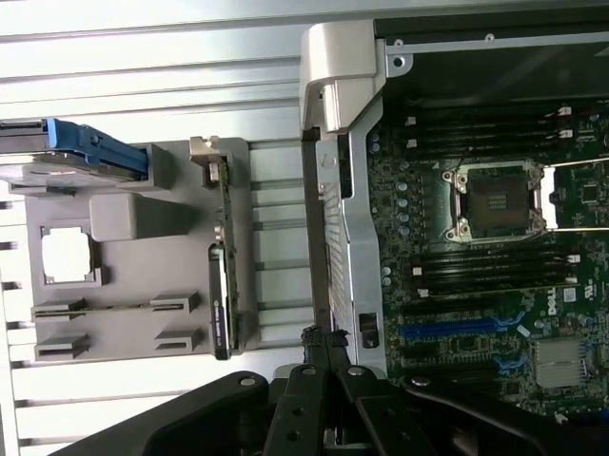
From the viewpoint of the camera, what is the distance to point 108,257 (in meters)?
0.363

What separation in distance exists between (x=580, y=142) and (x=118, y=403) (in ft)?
1.704

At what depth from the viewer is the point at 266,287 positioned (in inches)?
14.67

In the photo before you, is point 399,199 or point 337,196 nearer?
point 337,196

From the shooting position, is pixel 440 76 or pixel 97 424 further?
pixel 97 424

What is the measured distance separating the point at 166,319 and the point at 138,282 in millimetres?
46

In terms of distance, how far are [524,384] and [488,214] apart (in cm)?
17.1

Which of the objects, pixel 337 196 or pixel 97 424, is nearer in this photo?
pixel 337 196

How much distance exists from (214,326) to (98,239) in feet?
0.367

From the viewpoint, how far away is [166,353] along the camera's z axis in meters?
0.348

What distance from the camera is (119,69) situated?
0.365 m

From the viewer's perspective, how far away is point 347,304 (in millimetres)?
219

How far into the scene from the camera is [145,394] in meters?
0.374

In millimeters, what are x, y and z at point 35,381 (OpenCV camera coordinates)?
(-270, 150, 374)

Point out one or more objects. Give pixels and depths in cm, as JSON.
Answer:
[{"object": "gpu", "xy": [221, 286], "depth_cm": 29.0}]

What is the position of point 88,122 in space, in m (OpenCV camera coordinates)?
(-0.212, -0.109, 0.366)

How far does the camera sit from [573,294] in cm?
35.9

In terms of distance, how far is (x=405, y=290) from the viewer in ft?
1.164
